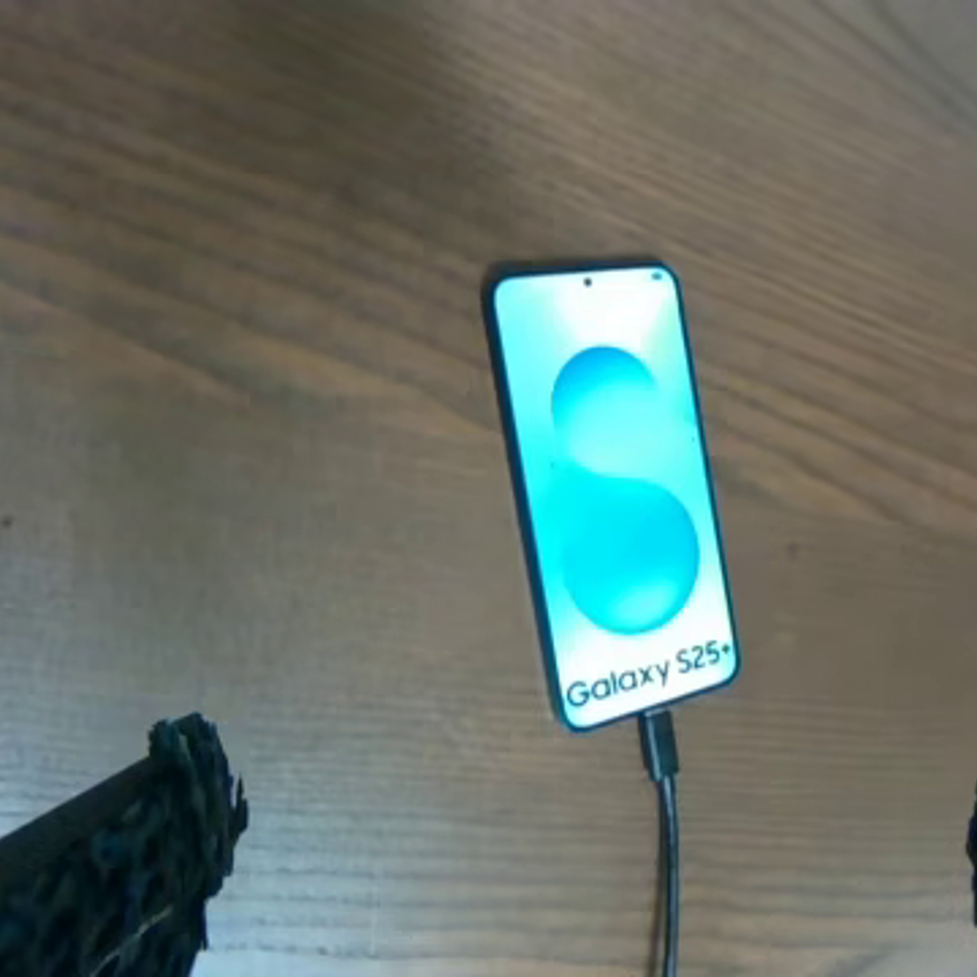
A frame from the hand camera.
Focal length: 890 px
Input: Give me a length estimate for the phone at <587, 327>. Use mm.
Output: 159
